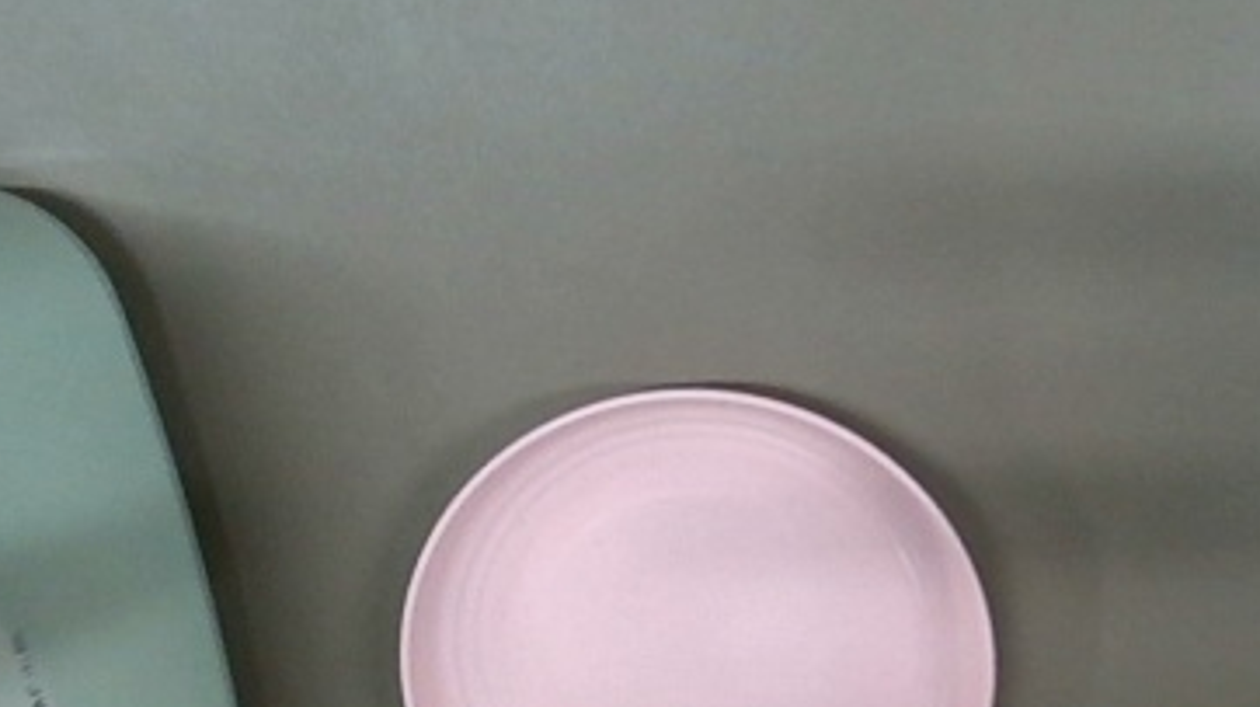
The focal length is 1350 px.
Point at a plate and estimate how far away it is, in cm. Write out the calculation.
Pixel: (697, 646)
Opposite edges: (402, 661), (993, 661)
Span in pixels = 993 − 402 = 591 px
True span ≈ 20.2 cm
Distance = focal length × true span ÷ span in pixels = 1350 × 20.2 ÷ 591 = 46.1 cm
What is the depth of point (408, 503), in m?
0.461
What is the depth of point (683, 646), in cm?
47.2
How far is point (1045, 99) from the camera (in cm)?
41.9
